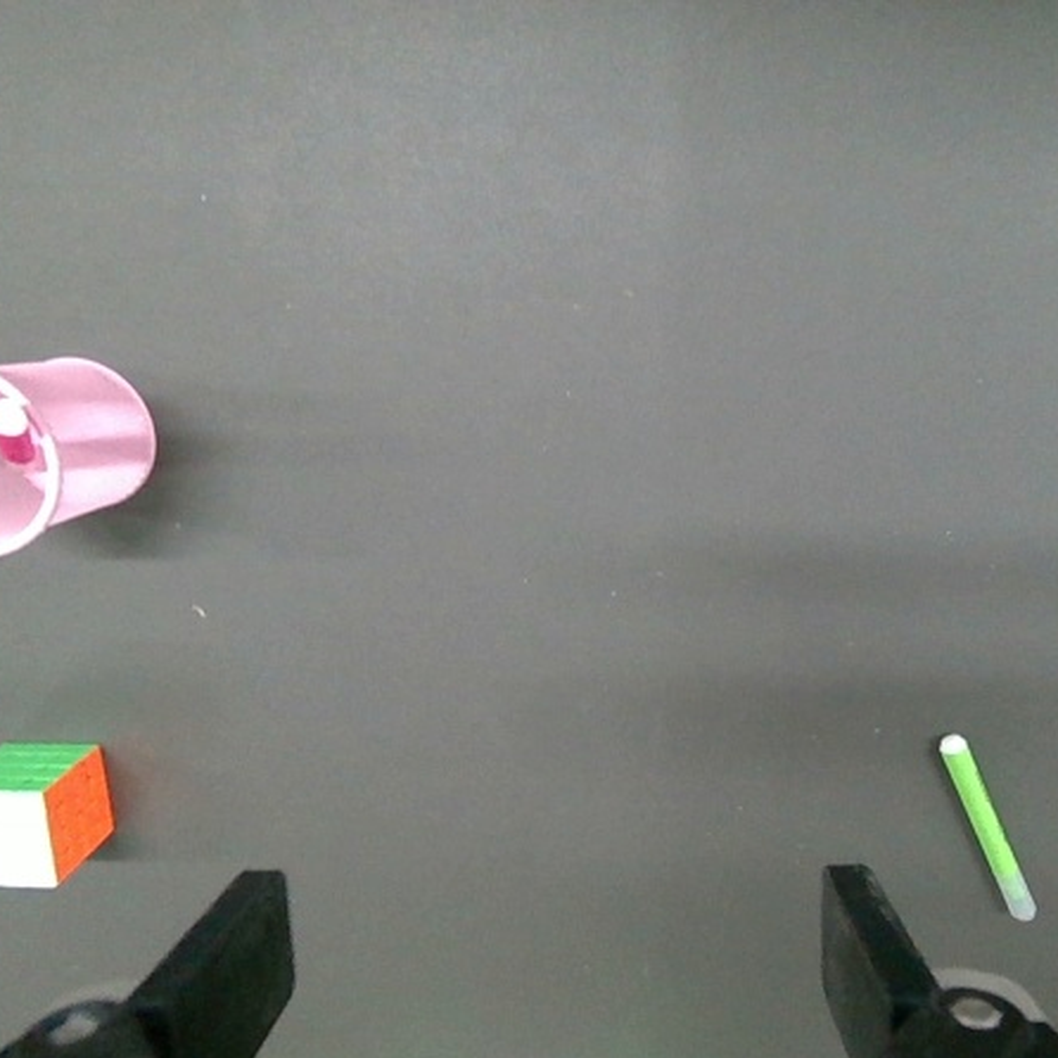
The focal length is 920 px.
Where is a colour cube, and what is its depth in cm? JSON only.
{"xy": [27, 812], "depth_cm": 50.3}
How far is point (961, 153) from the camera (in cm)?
45.6
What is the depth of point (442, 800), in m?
0.562
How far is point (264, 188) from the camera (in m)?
0.466
